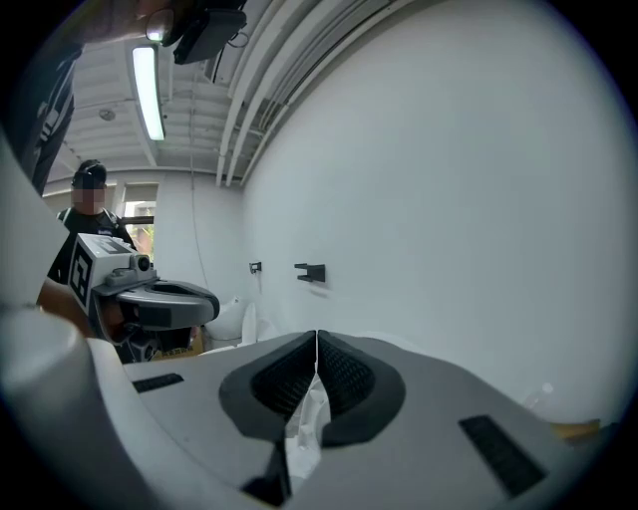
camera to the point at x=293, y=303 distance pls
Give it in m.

1.061 metres

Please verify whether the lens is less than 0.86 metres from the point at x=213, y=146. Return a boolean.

false

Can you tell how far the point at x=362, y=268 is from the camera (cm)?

59.8 centimetres

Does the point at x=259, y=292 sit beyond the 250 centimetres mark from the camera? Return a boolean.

false

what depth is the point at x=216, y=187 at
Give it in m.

2.189 metres

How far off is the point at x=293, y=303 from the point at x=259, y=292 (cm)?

85.5 centimetres

